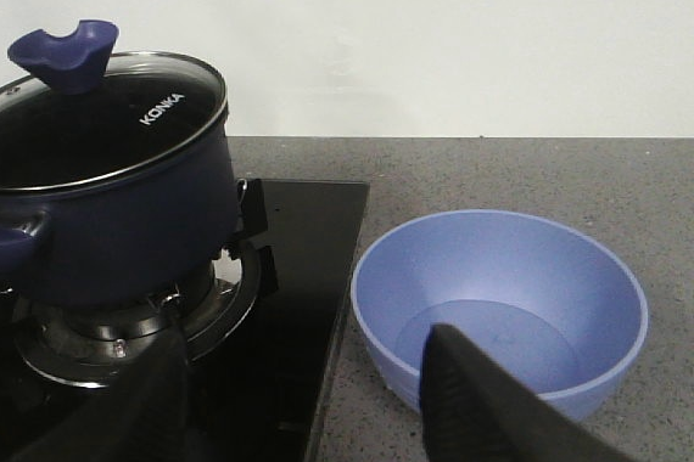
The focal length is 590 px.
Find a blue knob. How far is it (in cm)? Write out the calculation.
Pixel: (67, 51)
Endpoints: (61, 36), (74, 93)
Span in the image = sqrt((74 - 61)^2 + (93 - 36)^2) = 58 px
Real span: about 3.6 cm
Depth = focal length * real span / span in the image = 590 * 3.6 / 58 = 36.6 cm
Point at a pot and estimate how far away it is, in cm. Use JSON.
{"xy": [111, 235], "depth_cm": 32.3}
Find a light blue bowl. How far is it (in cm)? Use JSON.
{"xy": [499, 296], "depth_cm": 38.5}
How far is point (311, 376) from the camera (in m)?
0.372
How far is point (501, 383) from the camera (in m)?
0.090
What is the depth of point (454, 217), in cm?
38.0
